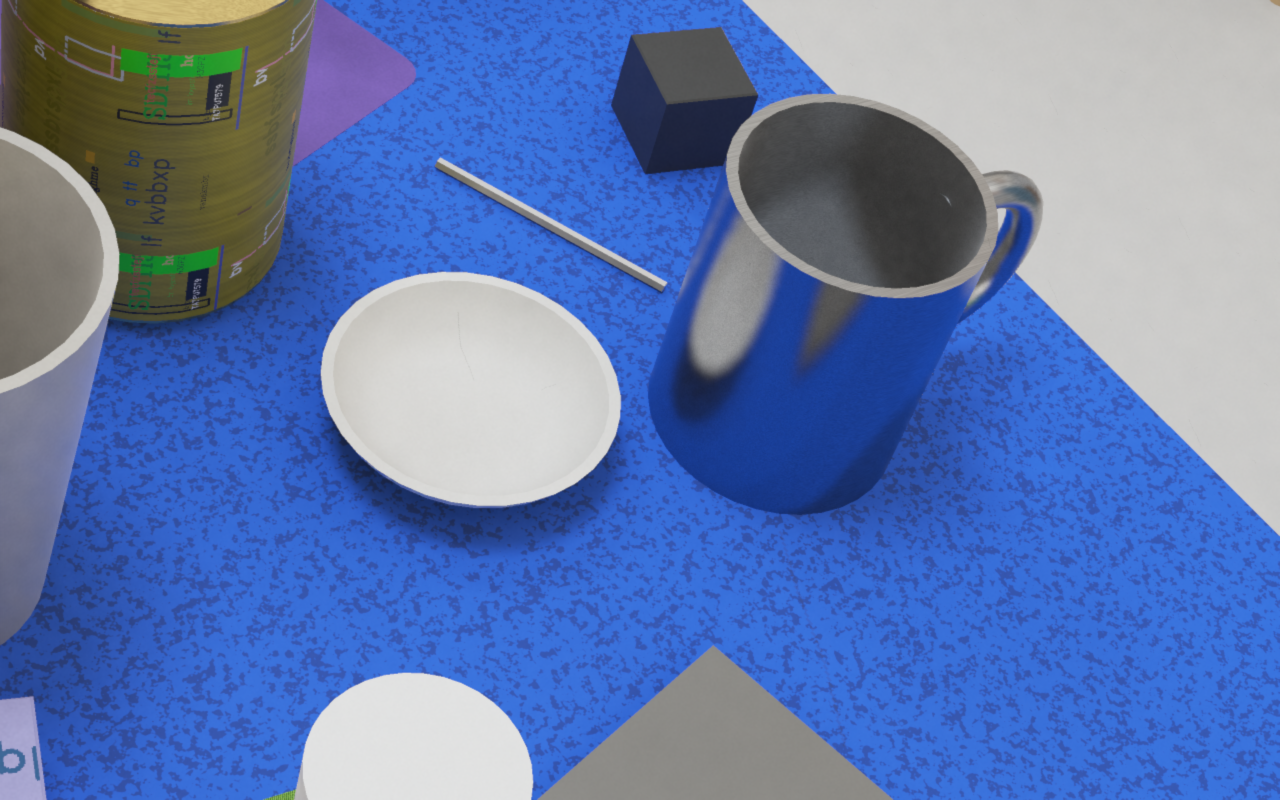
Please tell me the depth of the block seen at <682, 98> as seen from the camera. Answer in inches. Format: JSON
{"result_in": 25.7}
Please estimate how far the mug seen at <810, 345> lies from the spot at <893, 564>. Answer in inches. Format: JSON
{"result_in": 3.0}
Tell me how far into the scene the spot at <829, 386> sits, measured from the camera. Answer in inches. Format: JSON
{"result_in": 22.1}
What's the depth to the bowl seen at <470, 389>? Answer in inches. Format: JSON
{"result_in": 23.6}
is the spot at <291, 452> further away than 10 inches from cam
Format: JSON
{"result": true}
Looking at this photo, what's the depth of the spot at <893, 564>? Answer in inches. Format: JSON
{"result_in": 23.6}
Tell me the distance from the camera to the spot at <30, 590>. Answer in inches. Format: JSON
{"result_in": 20.4}
